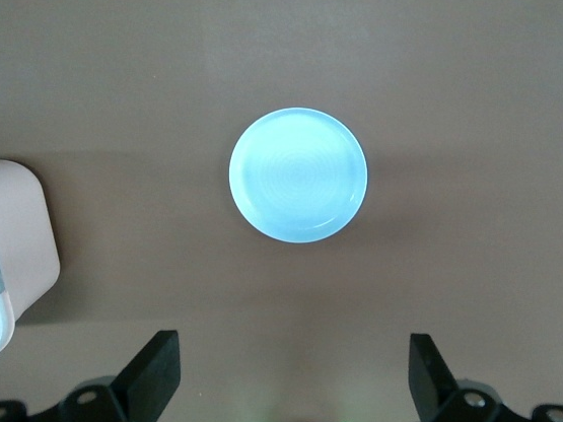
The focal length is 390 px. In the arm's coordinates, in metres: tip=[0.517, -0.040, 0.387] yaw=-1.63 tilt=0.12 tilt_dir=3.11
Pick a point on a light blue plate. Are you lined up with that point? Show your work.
Light blue plate: at (297, 166)
Going straight down, the gripper lands at: (311, 176)
Gap right in the image ≈ -0.019 m
Gap up in the image ≈ 0.013 m
Image right, in the arm's axes = (cos(yaw), sin(yaw)) = (cos(-1.63), sin(-1.63)) = (-0.059, -0.998)
Image up, in the arm's axes = (-sin(yaw), cos(yaw)) = (0.998, -0.059)
Move = gap right · image right + gap up · image up = -0.019 · (-0.059, -0.998) + 0.013 · (0.998, -0.059) = (0.014, 0.018) m
Target = tip + move = (0.517, -0.040) + (0.014, 0.018) = (0.531, -0.022) m
Length of the move = √(0.014² + 0.018²) = 0.023 m
Lined up (within 0.02 m)? 0.023 ≥ 0.02, so no
